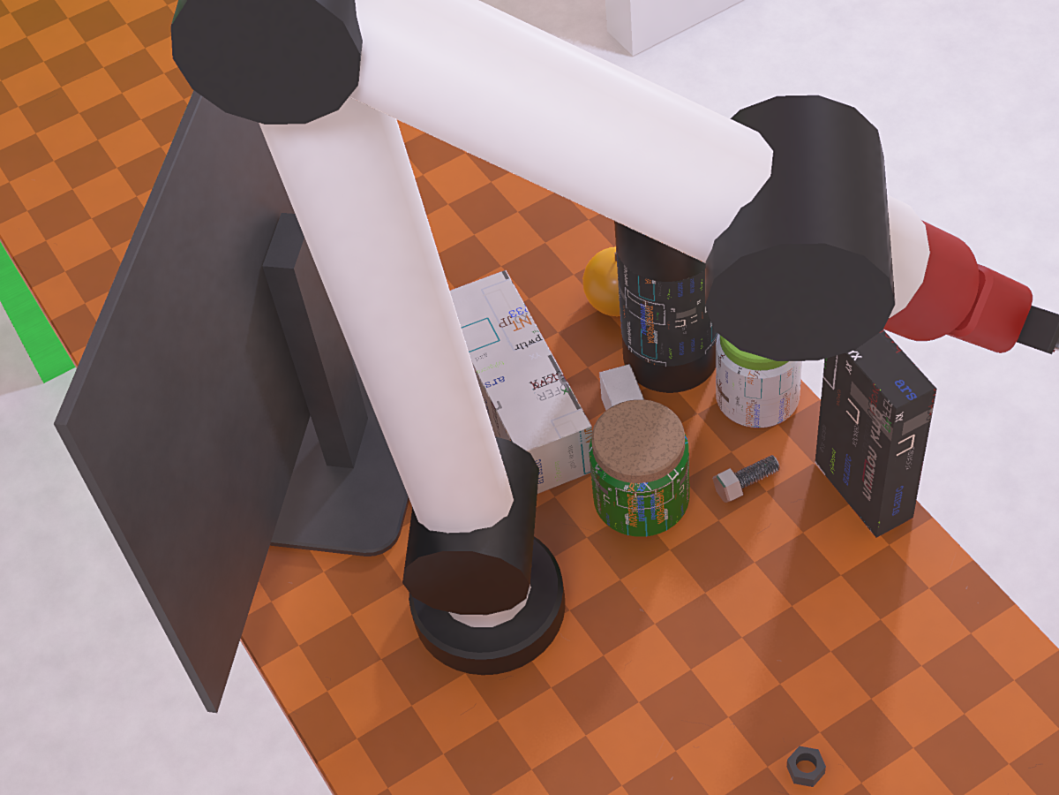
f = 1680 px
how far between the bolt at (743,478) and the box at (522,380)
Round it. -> 0.2 m or so.
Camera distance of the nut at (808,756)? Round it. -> Looks like 1.3 m.
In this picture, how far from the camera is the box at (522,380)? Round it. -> It's 1.5 m away.
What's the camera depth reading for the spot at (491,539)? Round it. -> 1.2 m from the camera.
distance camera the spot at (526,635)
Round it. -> Around 1.3 m.
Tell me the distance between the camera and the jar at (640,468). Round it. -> It's 1.4 m away.
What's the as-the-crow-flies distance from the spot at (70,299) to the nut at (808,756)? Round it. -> I'd say 0.8 m.
